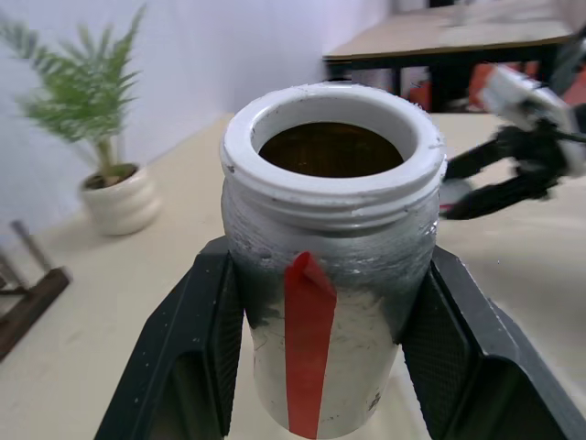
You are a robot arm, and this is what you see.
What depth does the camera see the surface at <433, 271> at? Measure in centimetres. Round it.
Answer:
Approx. 7 centimetres
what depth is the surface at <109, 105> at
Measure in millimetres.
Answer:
Approx. 443 millimetres
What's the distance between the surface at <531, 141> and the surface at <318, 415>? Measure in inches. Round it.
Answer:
Approx. 11 inches
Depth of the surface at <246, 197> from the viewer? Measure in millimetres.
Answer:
Approx. 61 millimetres
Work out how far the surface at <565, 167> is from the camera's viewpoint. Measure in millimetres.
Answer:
Approx. 270 millimetres
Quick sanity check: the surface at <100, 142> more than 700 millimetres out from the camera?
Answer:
No
